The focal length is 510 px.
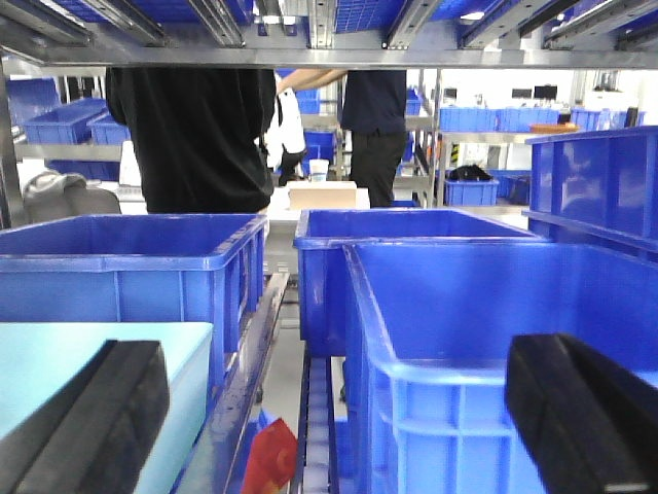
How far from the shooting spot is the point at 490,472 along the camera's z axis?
28.8 cm

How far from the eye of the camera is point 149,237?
100.8 centimetres

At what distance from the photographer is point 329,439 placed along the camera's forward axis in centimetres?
53.5

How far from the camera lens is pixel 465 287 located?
67.3 centimetres

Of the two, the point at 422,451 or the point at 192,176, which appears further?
the point at 192,176

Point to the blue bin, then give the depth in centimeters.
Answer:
[103,293], 59.0 centimeters

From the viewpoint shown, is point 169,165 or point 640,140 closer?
point 640,140

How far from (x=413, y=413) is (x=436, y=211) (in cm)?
83.0

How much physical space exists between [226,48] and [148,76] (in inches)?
8.79

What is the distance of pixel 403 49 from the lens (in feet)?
3.16

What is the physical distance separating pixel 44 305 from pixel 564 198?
73.2 cm

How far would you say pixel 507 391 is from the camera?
12.0 cm

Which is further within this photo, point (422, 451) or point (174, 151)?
point (174, 151)

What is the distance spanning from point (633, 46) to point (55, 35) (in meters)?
1.07

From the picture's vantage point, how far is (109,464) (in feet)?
0.30

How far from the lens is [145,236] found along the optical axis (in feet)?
3.31

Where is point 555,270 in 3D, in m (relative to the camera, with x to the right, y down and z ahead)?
(0.304, 0.054, 0.685)

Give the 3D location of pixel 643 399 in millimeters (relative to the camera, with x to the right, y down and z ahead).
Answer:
(55, 30, 89)
